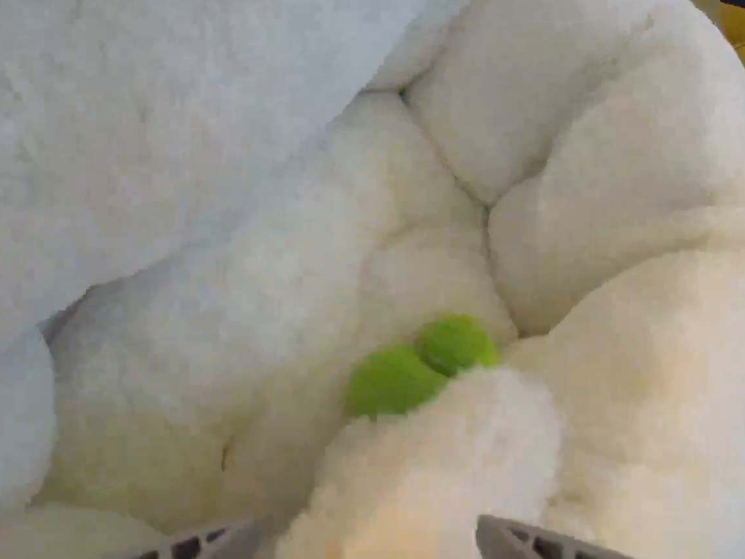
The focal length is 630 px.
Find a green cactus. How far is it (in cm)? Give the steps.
Pixel: (423, 374)
Endpoints: (346, 405), (485, 332)
Apparent span = sqrt((485 - 346)^2 + (405 - 332)^2) = 157 px
Actual span: about 7.2 cm
Distance from the camera = focal length * actual span / apparent span = 630 * 7.2 / 157 = 28.9 cm
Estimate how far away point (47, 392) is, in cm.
24.1
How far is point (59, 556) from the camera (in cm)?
19.4
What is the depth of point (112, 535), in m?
0.22
